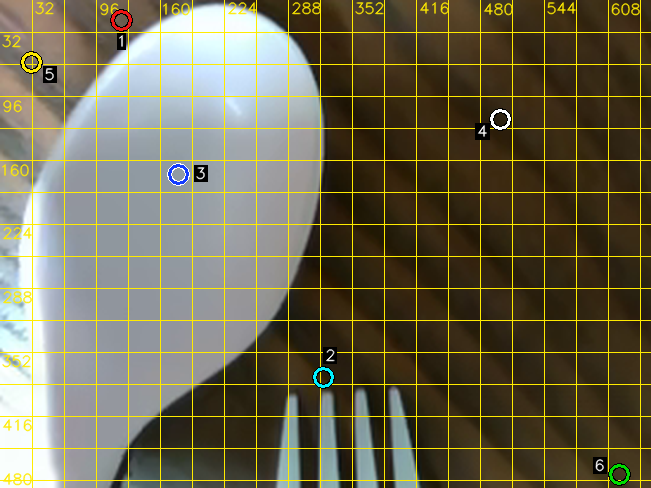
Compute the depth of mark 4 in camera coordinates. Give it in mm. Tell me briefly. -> Maybe 111 millimeters.
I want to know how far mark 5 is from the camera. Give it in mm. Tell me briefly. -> 110 millimeters from the camera.
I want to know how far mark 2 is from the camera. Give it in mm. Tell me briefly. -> 118 millimeters or so.
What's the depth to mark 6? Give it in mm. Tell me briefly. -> Close to 123 millimeters.
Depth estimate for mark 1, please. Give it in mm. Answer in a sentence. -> It's 109 millimeters away.
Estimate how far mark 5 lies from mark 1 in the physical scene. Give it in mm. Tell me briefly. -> approx 13 millimeters
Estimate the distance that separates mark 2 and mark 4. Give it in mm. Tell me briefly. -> ~47 millimeters
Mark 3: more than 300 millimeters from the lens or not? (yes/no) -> No
